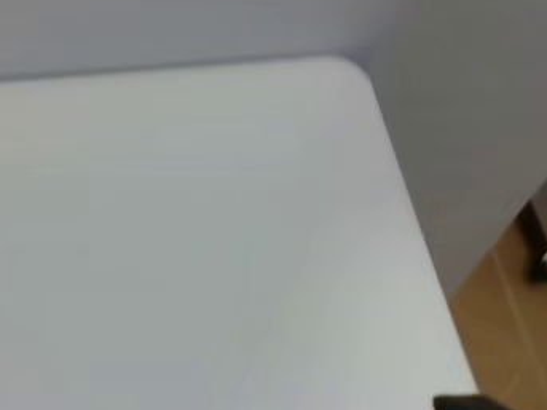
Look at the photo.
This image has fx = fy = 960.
Prompt: Along the viewing direction, how far away is pixel <370, 168> in centimeters? Roughly is fine.
Response: 60

Prompt: Which sits in front relative to the camera, pixel <69, 337> or pixel <69, 48>?
Response: pixel <69, 337>

Prompt: How far back from the lens is pixel <121, 126> in centimeters? Roughly is fine.
Response: 60

Prompt: What distance separates pixel <70, 157> from the camera in centimeters? Roughly is fine.
Response: 58

Prompt: How far into the scene is pixel <460, 70>, counting from the camera in centimeters? Roughly is fine.
Response: 70

Prompt: Camera-to-pixel <236, 72> range in centimeters? Roughly is fine.
Response: 63

